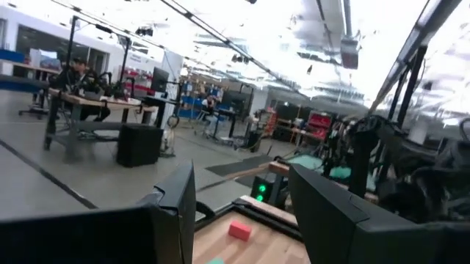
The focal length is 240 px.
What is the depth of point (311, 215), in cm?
8.2
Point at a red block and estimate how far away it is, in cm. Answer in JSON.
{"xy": [239, 229], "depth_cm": 69.3}
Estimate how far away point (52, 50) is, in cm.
455.9
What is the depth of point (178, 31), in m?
5.15
